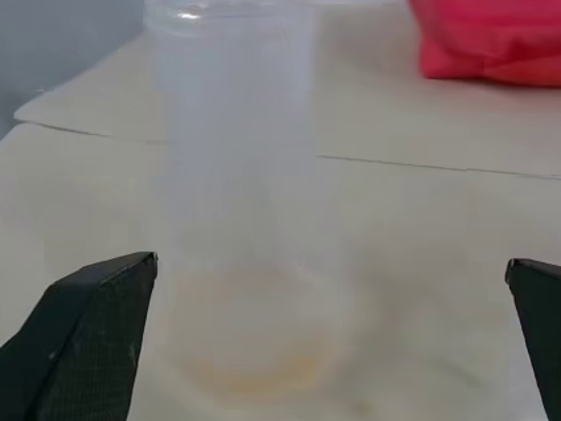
1. what's the real distance the spot at (553,314) to the spot at (41,310)
3.1 inches
2. What's the distance from my viewpoint to the spot at (537,281)?
3.6 inches
3. In terms of distance to the camera, which is greater: the spot at (384,376) or the spot at (111,396)?
The spot at (384,376)
4. Please tell me the depth of the spot at (89,385) as seen from the camera.
2.7 inches
5. Depth estimate for the spot at (553,314), please.
3.3 inches
6. Give me the range from the camera to the spot at (41,310).
2.8 inches
